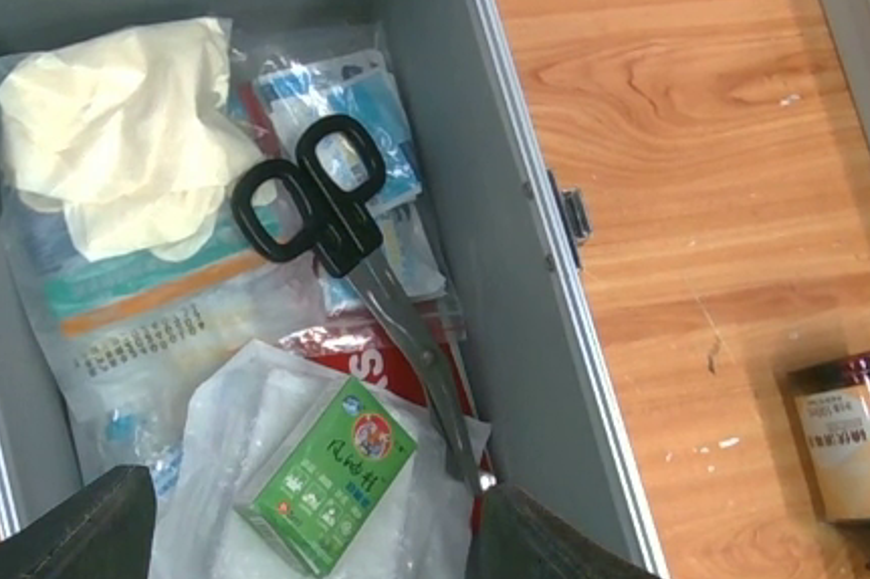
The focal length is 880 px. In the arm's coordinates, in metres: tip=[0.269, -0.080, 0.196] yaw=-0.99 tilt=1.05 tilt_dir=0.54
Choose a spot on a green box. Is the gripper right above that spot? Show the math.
Green box: at (311, 497)
Going straight down, the gripper lands at: (289, 514)
Offset right in the image ≈ 0.007 m
Offset up in the image ≈ 0.005 m
Image right, in the arm's axes = (cos(yaw), sin(yaw)) = (cos(-0.99), sin(-0.99)) = (0.549, -0.836)
Image up, in the arm's axes = (-sin(yaw), cos(yaw)) = (0.836, 0.549)
Move = offset right · image right + offset up · image up = 0.007 · (0.549, -0.836) + 0.005 · (0.836, 0.549) = (0.008, -0.003) m
Target = tip + move = (0.269, -0.080) + (0.008, -0.003) = (0.277, -0.083) m
Distance to move = √(0.008² + (-0.003)²) = 0.009 m
Lined up (within 0.02 m)? 0.009 < 0.02, so yes
